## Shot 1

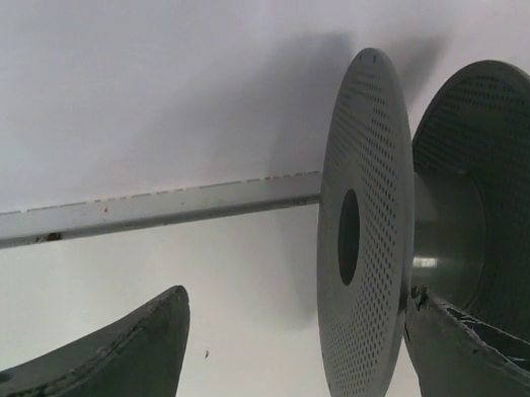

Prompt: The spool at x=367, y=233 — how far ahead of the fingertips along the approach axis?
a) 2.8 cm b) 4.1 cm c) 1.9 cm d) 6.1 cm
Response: b

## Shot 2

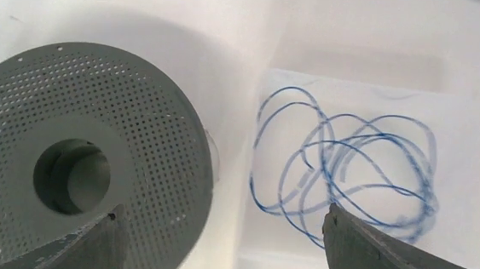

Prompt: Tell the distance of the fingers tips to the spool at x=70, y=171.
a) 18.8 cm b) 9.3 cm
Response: a

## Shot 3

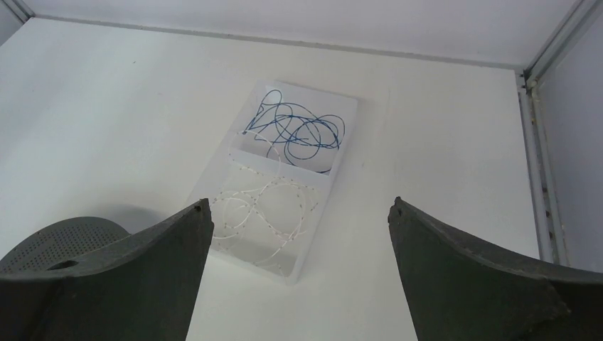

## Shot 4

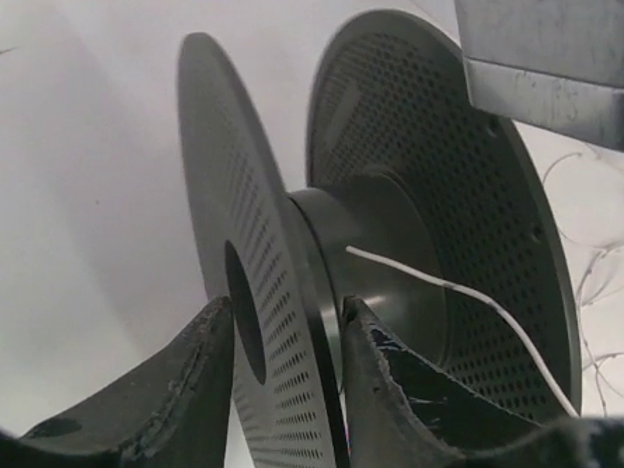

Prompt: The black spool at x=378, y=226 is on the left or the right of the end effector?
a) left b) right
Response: b

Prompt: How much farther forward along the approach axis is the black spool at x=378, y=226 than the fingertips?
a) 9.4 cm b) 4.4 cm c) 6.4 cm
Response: b

